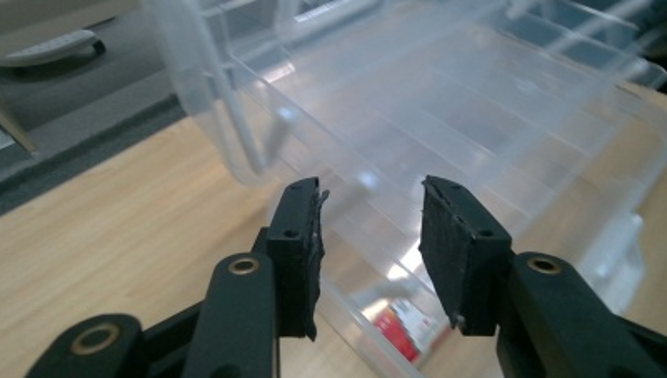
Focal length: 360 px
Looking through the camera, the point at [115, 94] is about 1411 millimeters away.
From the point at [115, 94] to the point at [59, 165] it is 383 millimeters.
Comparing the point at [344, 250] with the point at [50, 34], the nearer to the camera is the point at [344, 250].
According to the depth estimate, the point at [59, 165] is 1174 millimeters from the camera.
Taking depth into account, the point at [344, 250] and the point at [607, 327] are 296 millimeters apart.
